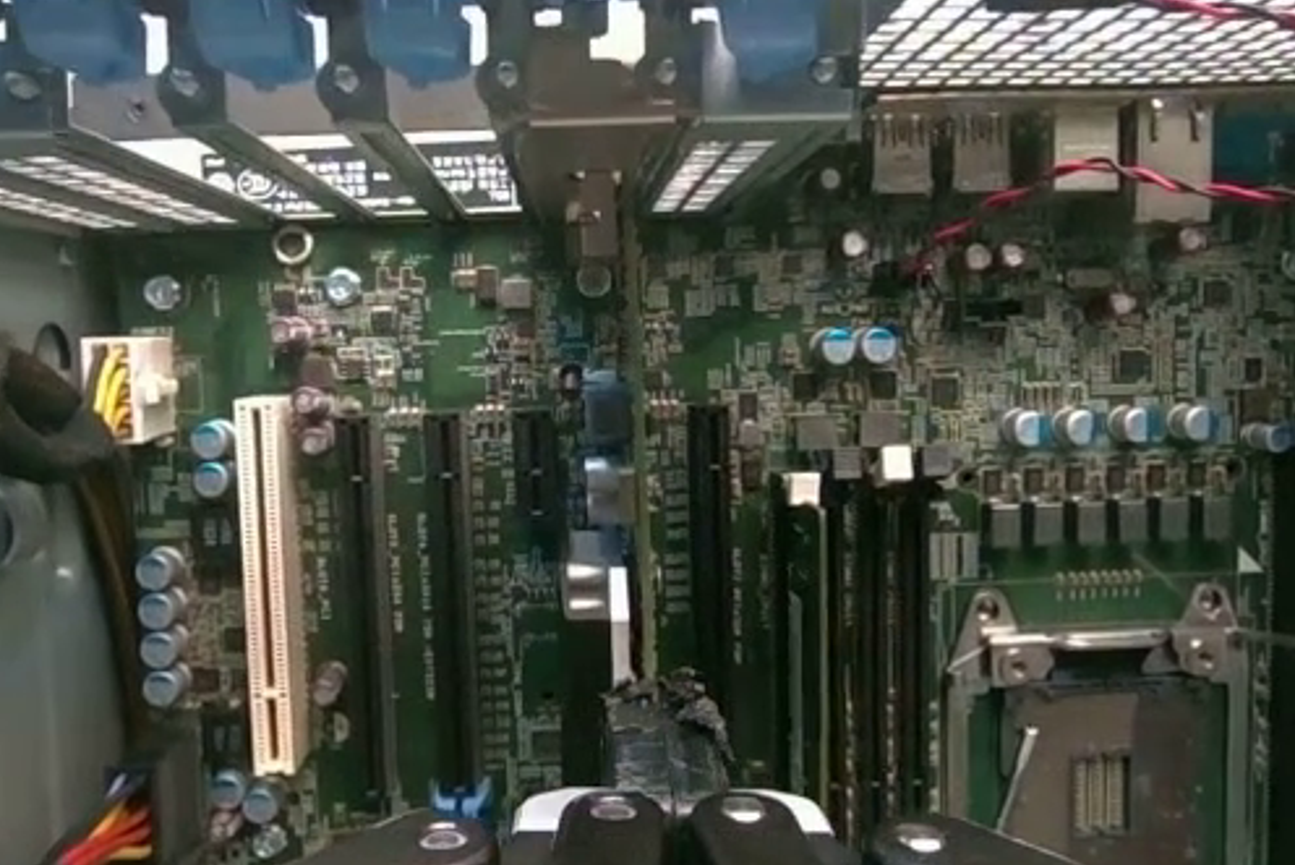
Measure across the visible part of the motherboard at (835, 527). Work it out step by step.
Physical size ≈ 27.3 cm
Edge pixels: (138, 503), (1271, 543)
Size in pixels = √((1271 − 138)² + (543 − 503)²) = 1134 px
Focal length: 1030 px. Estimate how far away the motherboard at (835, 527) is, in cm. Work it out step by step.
Depth = focal length × physical size ÷ size in pixels = 1030 × 27.3 ÷ 1134 = 24.8 cm
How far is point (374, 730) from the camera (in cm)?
23.9
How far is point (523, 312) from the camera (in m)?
0.241
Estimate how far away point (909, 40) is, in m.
0.170
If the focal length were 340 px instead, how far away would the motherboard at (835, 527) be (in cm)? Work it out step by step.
Depth = focal length × physical size ÷ size in pixels = 340 × 27.3 ÷ 1134 = 8.2 cm
